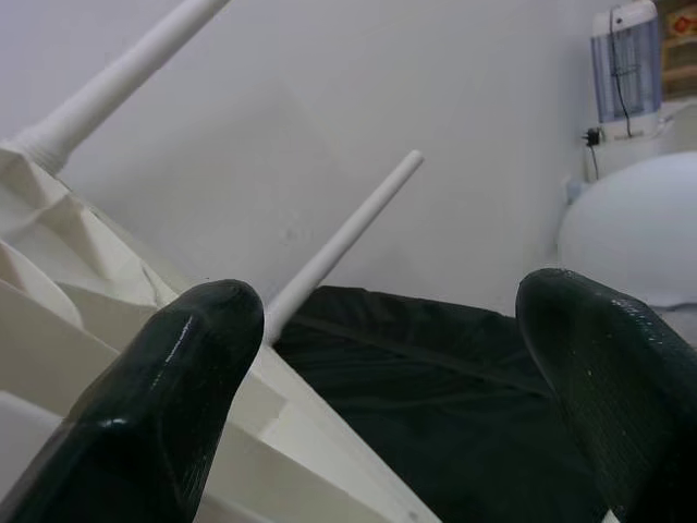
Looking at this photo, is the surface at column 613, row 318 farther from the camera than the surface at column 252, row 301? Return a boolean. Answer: false
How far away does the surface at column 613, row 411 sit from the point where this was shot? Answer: The camera is 6.9 cm from the surface at column 613, row 411.
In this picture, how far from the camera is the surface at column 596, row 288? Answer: 8.1 cm from the camera.
